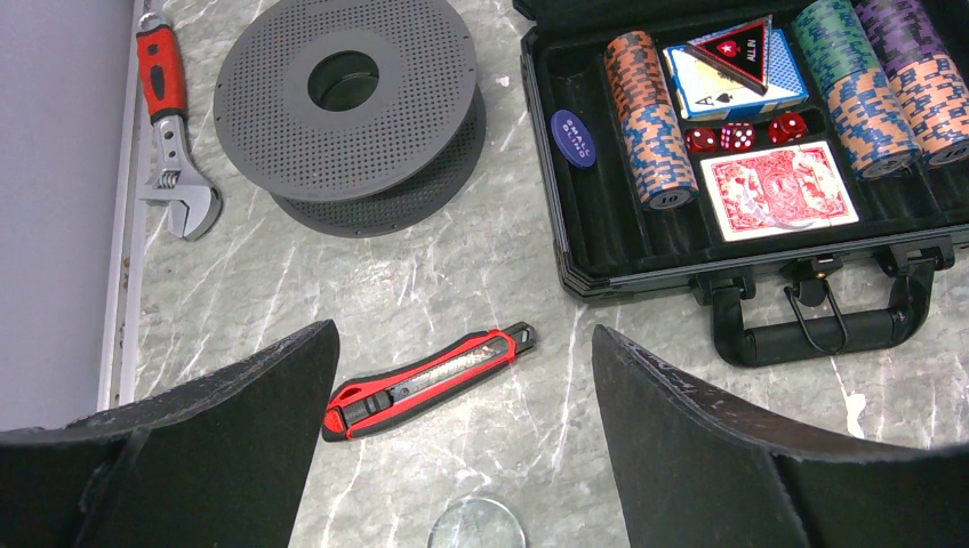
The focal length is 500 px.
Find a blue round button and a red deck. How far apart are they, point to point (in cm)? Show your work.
Blue round button: pixel (573, 137), depth: about 36.6 cm
Red deck: pixel (777, 190), depth: about 34.0 cm
Offset across the image: about 14.4 cm
Depth offset = 36.6 - 34.0 = 2.6 cm
Straight-line distance = sqrt(offset across the image^2 + depth offset^2) = sqrt(14.4^2 + 2.6^2) = 14.6 cm
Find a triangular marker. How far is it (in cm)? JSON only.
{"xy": [736, 51], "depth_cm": 37.1}
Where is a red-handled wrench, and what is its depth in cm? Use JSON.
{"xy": [171, 126], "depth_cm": 43.3}
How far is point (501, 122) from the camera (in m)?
0.413
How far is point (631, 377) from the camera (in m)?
0.110
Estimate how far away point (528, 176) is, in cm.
39.6
